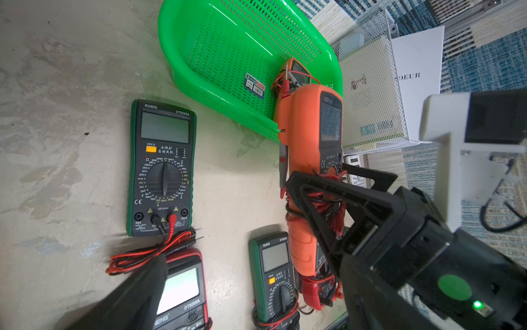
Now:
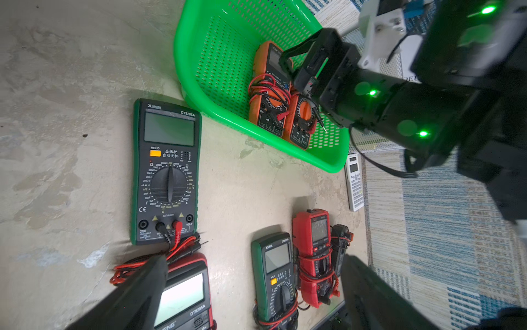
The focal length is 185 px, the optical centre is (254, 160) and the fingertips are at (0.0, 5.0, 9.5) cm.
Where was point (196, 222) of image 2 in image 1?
[190, 217]
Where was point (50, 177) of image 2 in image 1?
[54, 171]
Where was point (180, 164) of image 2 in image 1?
[175, 160]
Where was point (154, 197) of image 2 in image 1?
[149, 190]
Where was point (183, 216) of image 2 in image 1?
[177, 210]
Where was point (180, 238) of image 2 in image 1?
[174, 230]
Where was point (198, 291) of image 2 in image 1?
[192, 286]
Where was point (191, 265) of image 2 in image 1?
[185, 258]
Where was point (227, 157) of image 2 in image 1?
[223, 156]
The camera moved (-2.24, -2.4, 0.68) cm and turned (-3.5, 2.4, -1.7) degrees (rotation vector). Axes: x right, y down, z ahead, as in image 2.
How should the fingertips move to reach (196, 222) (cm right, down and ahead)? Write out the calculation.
Same point in image 1: (190, 217)
Lens distortion: small
Without the rotation = (190, 217) rotated by (3.5, -2.4, 1.7) degrees = (181, 204)
Parallax in y = 204 - 222 = -18 px
Pixels from centre = 204 - 160 = 44 px
Depth = (focal length * move down - pixels from centre * move ahead) / parallax = (185 * (-2.4) - 44 * 0.68) / (-18) = (-444 - 29.92) / (-18) = -473.92 / (-18) = 26.3 cm
Right of the camera ~ -8.4 cm
Down from the camera ~ 8.4 cm
From the fingertips = (right, down, depth) - fingertips = (-8.4, 8.4, 26.3) - (0.0, 5.0, 9.5) = (-8.4, 3.4, 16.8) cm
Would closing now pinch that exact spot? no
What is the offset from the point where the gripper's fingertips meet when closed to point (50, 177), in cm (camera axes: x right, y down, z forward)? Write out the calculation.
Same point in image 1: (54, 171)
Lens distortion: small
Without the rotation = (54, 171) rotated by (3.5, -2.4, 1.7) degrees = (36, 154)
Parallax in y = 154 - 177 = -23 px
Pixels from centre = 154 - 160 = -6 px
Depth = (focal length * move down - pixels from centre * move ahead) / parallax = (185 * (-2.4) - (-6) * 0.68) / (-23) = (-444 - (-4.08)) / (-23) = -439.92 / (-23) = 19.1 cm
Right of the camera = (x - centre x) * depth / focal length = (50 - 254) * 19.1 / 185 = -21.1 cm
Down from the camera = (y - centre y) * depth / focal length = (177 - 160) * 19.1 / 185 = 1.8 cm
From the fingertips = (right, down, depth) - fingertips = (-21.1, 1.8, 19.1) - (0.0, 5.0, 9.5) = (-21.1, -3.2, 9.6) cm
Would closing now pinch that exact spot? no
